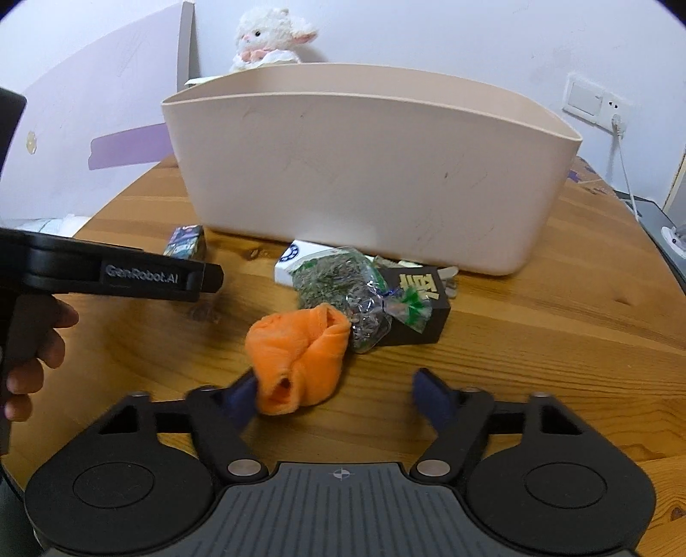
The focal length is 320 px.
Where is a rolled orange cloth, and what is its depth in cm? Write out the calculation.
Position in the image: (296, 355)
Opposite edges: (252, 369), (346, 349)
Apparent span = sqrt((346 - 252)^2 + (369 - 349)^2) = 96 px
Physical span: about 4.4 cm
Distance from the camera = focal length * physical span / apparent span = 320 * 4.4 / 96 = 14.7 cm
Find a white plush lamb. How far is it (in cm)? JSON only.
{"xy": [274, 38], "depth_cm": 40.8}
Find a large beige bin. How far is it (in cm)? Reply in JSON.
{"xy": [365, 180], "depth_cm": 17.6}
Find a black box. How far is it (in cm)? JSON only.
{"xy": [424, 295], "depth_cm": 16.7}
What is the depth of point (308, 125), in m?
0.155
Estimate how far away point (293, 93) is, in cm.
14.2
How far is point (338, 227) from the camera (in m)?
0.209
